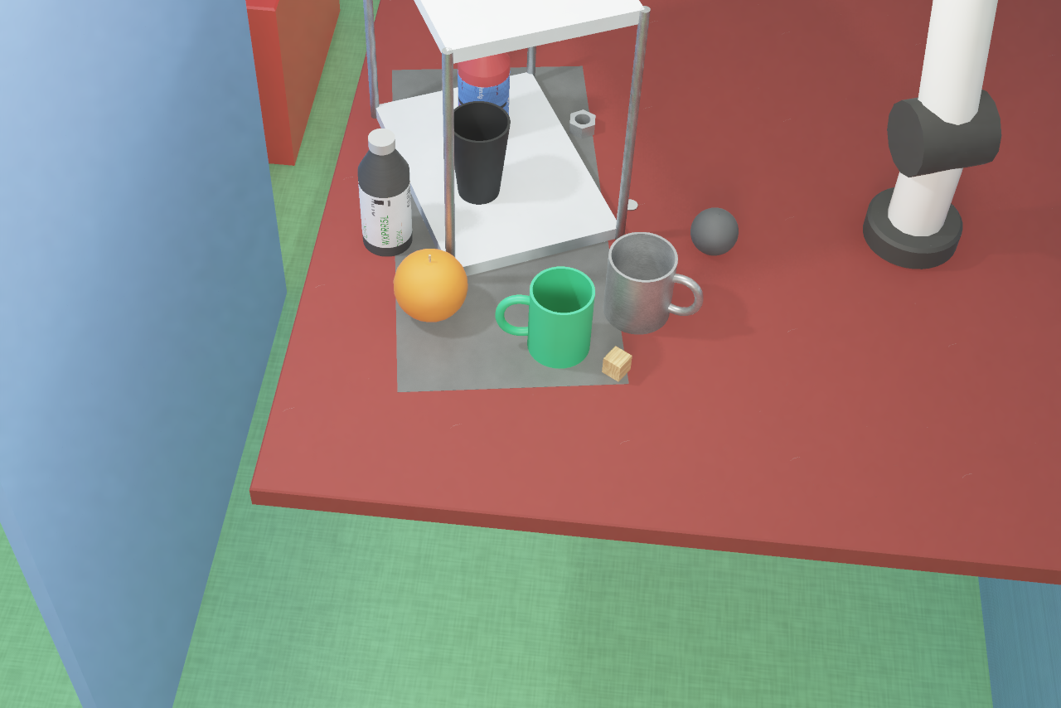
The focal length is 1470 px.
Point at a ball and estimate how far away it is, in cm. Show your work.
Pixel: (714, 231)
Endpoints: (697, 214), (731, 248)
Size in the image = √((731 − 697)² + (248 − 214)²) = 48 px
Real size ≈ 5.5 cm
Depth = focal length × real size ÷ size in the image = 1470 × 5.5 ÷ 48 = 168.4 cm
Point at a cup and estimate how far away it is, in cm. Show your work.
Pixel: (480, 150)
Endpoints: (482, 101), (482, 204)
Size in the image = 204 − 101 = 103 px
Real size ≈ 12.2 cm
Depth = focal length × real size ÷ size in the image = 1470 × 12.2 ÷ 103 = 174.1 cm
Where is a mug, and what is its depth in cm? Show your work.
Pixel: (554, 329)
Endpoints: (527, 346), (589, 279)
Size in the image = √((589 − 527)² + (346 − 279)²) = 91 px
Real size ≈ 10.2 cm
Depth = focal length × real size ÷ size in the image = 1470 × 10.2 ÷ 91 = 164.8 cm
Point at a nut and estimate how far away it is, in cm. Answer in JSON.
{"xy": [582, 123], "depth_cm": 189.4}
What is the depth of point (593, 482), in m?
1.534
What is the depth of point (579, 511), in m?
1.510
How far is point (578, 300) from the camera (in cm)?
163.4
